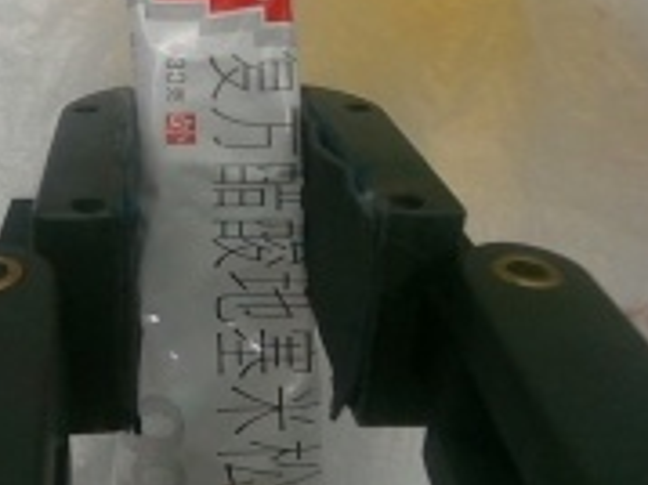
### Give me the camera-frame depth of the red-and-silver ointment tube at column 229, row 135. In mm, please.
97

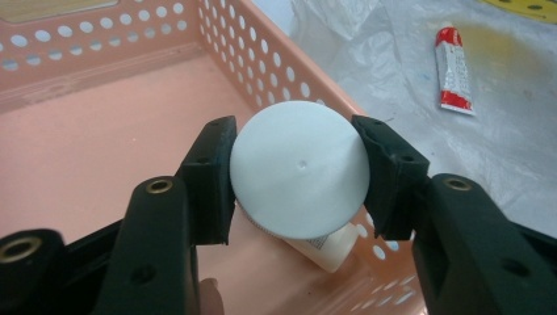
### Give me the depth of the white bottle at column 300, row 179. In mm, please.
90

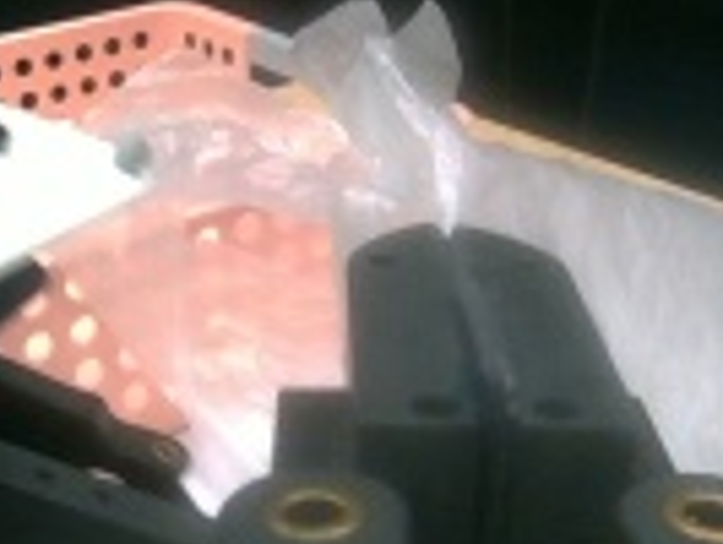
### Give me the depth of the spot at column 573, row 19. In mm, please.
1528

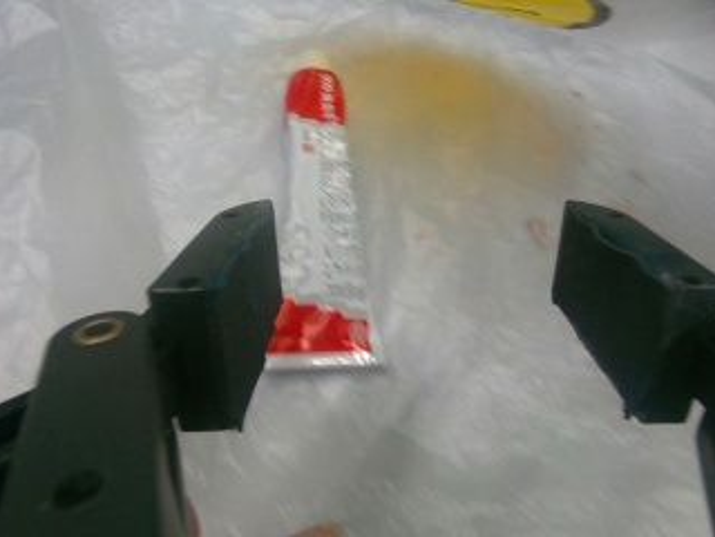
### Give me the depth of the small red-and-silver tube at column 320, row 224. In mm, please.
153

